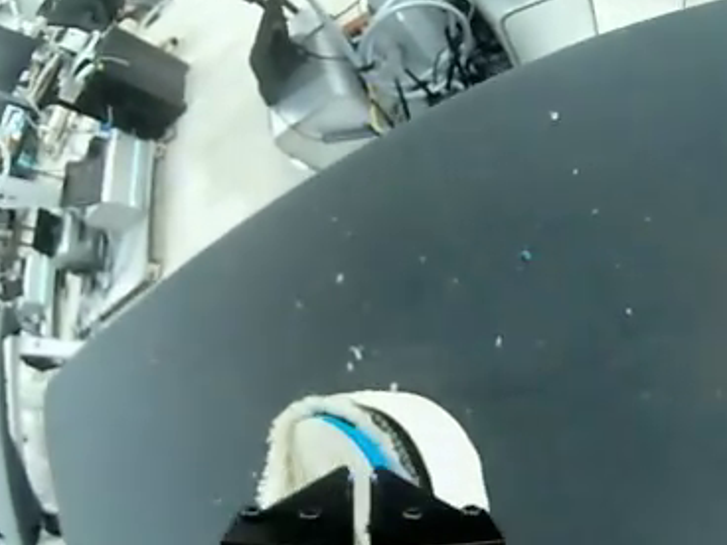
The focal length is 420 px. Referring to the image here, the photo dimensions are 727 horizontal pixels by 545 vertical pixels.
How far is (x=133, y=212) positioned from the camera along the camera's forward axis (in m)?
1.617

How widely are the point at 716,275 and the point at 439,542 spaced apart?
135 mm

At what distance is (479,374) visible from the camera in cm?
15.7

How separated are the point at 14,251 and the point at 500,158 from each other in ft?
13.378

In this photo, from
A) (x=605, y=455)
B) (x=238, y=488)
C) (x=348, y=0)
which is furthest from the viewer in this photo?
(x=348, y=0)

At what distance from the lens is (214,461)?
0.229 metres

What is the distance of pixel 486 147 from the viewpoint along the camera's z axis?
0.176m

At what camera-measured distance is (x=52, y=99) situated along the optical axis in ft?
4.809

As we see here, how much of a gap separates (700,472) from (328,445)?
0.446 feet

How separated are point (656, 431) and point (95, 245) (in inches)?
88.18

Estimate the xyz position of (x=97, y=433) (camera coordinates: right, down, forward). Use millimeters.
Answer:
(-266, 152, 332)

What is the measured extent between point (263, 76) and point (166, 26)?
7.913ft

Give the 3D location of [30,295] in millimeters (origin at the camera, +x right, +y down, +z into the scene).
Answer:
(-2281, 76, 2204)

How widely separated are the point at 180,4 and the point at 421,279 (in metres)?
3.281

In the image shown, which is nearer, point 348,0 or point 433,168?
point 433,168

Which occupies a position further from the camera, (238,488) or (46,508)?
(46,508)

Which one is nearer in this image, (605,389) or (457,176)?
(605,389)

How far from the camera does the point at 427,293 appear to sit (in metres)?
0.177

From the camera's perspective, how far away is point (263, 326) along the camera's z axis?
22.5 cm

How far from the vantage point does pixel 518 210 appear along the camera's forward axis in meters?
0.162

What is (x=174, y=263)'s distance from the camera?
5.087 ft

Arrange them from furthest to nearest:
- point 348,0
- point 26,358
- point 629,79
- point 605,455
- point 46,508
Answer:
point 348,0
point 26,358
point 46,508
point 629,79
point 605,455

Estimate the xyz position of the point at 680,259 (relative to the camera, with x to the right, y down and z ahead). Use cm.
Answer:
(11.7, -0.9, 12.3)
